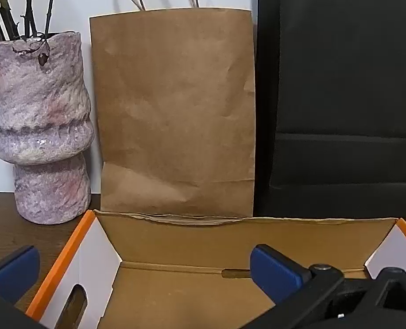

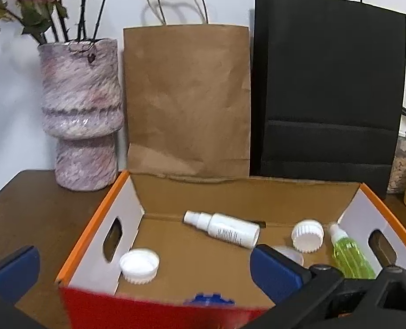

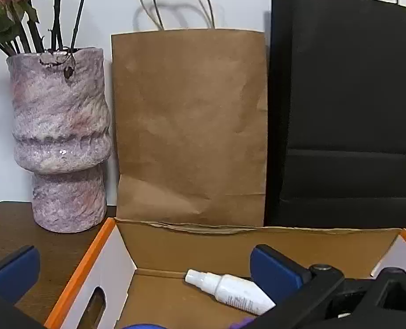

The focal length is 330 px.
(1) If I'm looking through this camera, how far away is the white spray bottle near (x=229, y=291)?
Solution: 0.298 m
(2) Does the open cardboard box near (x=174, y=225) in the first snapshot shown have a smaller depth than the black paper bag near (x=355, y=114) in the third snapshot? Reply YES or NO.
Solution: YES
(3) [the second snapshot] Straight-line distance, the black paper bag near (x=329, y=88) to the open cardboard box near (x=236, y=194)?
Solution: 0.221 m
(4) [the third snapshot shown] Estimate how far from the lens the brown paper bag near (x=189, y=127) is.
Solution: 0.420 m
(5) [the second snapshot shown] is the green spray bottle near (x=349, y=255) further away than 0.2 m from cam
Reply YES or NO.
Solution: YES
